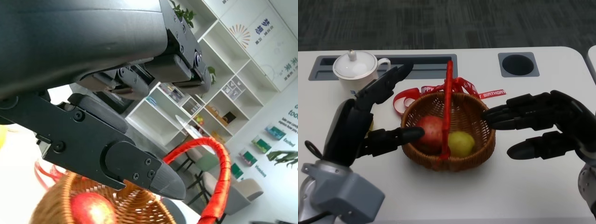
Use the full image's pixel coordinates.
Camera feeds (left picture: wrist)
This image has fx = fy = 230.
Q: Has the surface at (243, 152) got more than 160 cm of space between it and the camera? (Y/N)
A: Y
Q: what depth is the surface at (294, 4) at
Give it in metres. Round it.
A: Depth: 2.91 m.
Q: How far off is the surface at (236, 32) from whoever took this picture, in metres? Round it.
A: 3.40 m or so.
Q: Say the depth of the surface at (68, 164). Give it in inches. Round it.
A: Looks like 4 in.
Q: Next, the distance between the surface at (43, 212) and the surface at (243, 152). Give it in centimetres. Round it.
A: Somewhere around 370 cm.
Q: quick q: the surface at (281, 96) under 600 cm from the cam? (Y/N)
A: Y
